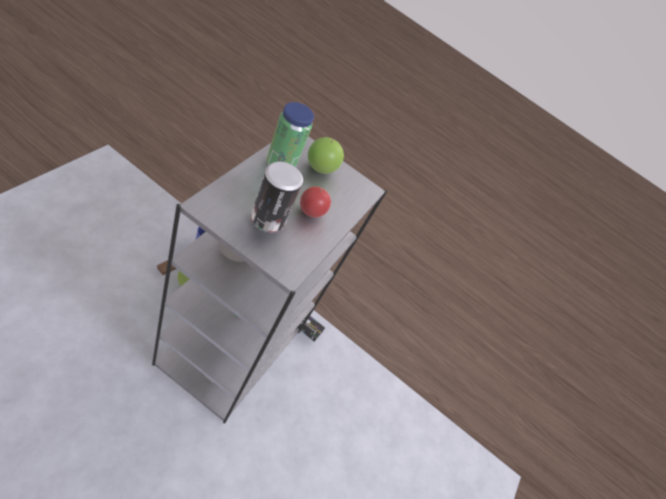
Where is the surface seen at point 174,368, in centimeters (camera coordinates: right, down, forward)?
(-44.4, 33.2, 135.1)

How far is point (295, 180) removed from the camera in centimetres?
81.6

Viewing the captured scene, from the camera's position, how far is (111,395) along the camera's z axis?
1264mm

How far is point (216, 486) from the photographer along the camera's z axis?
48.03 inches

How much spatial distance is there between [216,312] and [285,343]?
436mm

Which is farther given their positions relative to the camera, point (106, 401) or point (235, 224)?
point (106, 401)

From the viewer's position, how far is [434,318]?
2.761 m

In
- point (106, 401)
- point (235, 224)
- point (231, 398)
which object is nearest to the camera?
point (235, 224)

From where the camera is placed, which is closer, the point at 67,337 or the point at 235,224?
the point at 235,224

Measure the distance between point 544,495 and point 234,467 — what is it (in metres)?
1.771

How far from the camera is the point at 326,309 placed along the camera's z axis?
2.541m

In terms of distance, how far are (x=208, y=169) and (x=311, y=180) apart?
78.51 inches

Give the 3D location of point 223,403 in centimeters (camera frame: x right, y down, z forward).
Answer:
(-30.4, 42.8, 133.8)

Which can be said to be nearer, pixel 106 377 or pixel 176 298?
pixel 176 298

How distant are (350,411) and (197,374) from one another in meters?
0.470

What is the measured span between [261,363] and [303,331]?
0.315 metres

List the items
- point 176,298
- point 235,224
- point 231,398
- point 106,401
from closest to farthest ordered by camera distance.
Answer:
point 235,224 → point 176,298 → point 106,401 → point 231,398

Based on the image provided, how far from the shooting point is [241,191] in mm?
927

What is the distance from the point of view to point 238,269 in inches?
40.06

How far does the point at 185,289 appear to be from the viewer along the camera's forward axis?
44.69 inches

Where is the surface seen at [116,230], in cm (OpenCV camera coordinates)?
(-70.2, -6.1, 156.7)

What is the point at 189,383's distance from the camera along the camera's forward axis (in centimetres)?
133.9

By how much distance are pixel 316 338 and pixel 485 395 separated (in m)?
1.419
